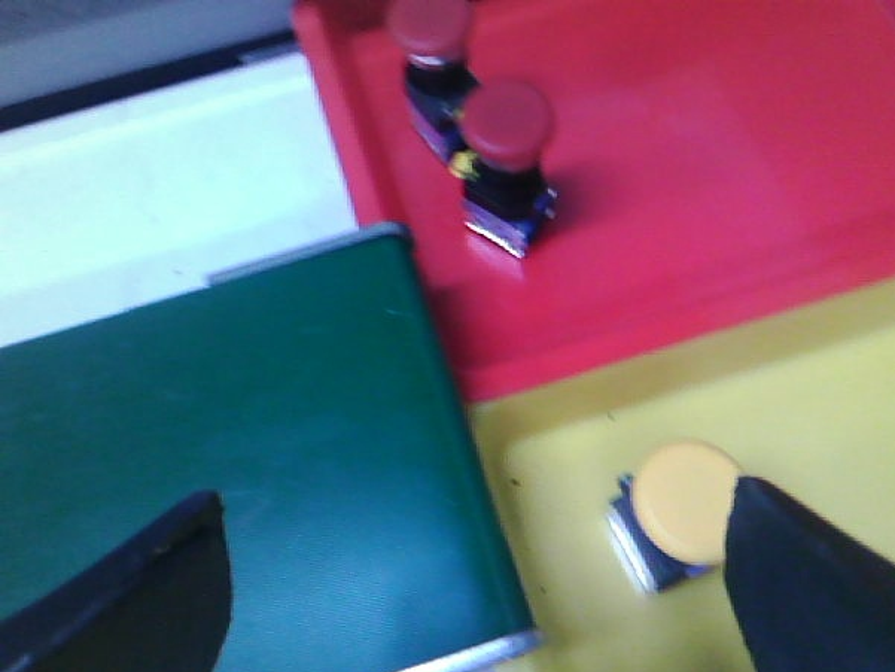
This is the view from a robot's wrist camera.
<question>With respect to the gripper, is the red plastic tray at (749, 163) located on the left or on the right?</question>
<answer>right</answer>
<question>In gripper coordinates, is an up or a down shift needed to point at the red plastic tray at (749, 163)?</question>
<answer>up</answer>
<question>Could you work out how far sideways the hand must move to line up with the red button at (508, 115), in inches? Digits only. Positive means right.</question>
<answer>0.5</answer>
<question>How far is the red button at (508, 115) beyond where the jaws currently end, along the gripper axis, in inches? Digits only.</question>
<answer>8.4</answer>
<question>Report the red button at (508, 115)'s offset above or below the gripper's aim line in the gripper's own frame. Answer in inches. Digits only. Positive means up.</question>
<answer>2.1</answer>
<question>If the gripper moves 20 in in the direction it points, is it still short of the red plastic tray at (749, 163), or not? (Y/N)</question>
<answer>N.</answer>
